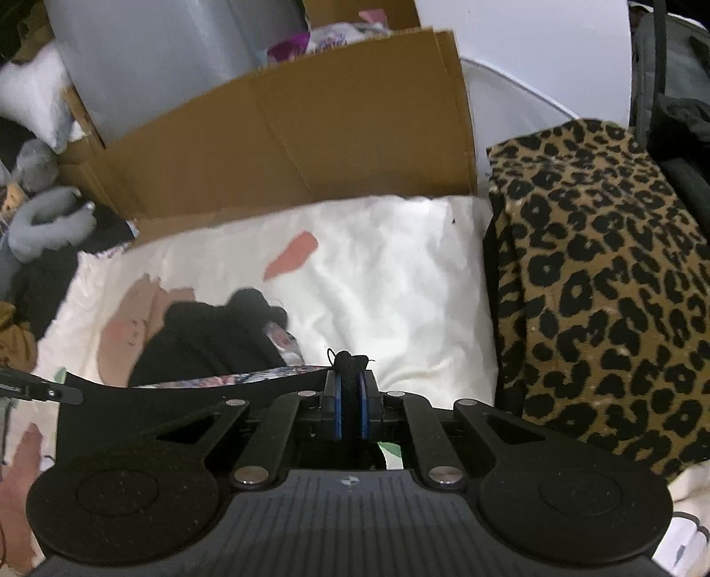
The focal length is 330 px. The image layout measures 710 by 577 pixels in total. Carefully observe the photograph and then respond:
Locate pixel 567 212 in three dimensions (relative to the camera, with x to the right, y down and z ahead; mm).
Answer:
(147, -61, 185)

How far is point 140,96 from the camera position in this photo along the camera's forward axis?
463 mm

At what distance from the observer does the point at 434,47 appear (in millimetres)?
231

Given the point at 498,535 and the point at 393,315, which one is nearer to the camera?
the point at 498,535

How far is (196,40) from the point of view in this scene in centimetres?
36.2

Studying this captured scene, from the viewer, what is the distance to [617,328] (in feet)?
0.469

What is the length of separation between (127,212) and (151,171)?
0.241 metres

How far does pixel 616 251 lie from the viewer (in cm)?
15.8

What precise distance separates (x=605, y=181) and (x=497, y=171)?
0.098 metres

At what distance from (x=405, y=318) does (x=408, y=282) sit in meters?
0.040

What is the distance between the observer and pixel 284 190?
480 mm

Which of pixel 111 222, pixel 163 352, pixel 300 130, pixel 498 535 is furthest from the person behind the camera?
pixel 111 222

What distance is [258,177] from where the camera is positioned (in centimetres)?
47.6

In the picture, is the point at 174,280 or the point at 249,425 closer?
the point at 249,425

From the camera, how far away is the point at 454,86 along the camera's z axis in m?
0.270

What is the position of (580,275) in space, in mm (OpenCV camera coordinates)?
(138, -16, 163)

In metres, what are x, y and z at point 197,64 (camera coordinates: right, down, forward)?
(-0.261, -0.400, 0.403)

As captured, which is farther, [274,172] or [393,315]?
[274,172]

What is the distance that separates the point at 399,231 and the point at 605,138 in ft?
0.838

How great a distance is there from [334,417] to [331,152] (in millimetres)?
377

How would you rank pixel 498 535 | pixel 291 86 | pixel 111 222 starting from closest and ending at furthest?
pixel 498 535, pixel 291 86, pixel 111 222

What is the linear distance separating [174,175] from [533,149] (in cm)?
60.6

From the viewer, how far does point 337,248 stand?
0.366 m
